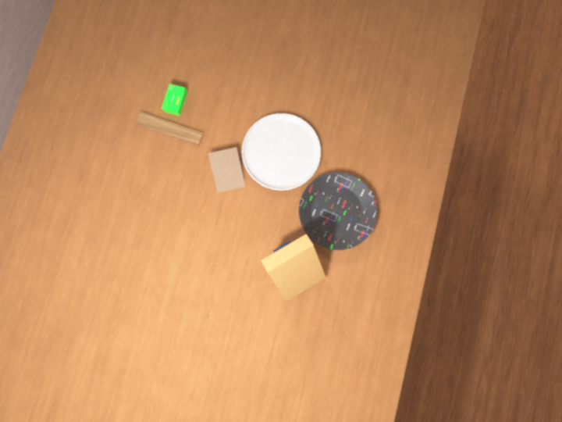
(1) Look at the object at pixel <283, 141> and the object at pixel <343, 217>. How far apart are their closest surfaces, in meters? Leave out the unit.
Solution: 0.013
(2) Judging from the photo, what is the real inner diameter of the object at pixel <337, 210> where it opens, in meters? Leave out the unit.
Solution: 0.192
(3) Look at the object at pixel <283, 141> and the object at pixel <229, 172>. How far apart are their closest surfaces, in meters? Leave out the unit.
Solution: 0.009
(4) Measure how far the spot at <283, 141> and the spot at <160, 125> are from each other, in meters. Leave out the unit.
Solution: 0.320
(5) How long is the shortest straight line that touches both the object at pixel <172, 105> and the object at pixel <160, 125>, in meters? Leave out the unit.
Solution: 0.022
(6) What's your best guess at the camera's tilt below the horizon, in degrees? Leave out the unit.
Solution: 83
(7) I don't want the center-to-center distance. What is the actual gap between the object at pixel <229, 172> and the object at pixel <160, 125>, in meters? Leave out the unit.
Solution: 0.041
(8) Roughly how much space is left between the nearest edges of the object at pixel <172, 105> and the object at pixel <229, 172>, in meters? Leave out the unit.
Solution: 0.134
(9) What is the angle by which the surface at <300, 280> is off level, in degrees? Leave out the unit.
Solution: 60
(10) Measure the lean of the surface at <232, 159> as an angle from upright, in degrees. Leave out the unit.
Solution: 72
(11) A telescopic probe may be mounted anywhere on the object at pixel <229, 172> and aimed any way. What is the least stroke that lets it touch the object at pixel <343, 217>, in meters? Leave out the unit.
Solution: 0.144
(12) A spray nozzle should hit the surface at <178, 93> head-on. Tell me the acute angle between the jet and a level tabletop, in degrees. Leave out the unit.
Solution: 89
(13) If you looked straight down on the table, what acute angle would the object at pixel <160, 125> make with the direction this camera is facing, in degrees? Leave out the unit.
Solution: 72
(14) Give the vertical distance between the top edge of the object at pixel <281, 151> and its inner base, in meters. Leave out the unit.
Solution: 0.011
